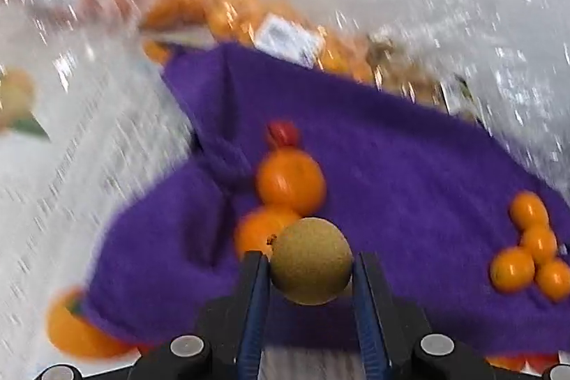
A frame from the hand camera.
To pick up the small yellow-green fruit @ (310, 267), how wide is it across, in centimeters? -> Best guess: 2.3cm.
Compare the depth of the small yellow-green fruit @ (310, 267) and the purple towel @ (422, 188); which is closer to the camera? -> The small yellow-green fruit, it seems.
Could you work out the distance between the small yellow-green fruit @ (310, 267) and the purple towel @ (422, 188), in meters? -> About 0.238m apart.
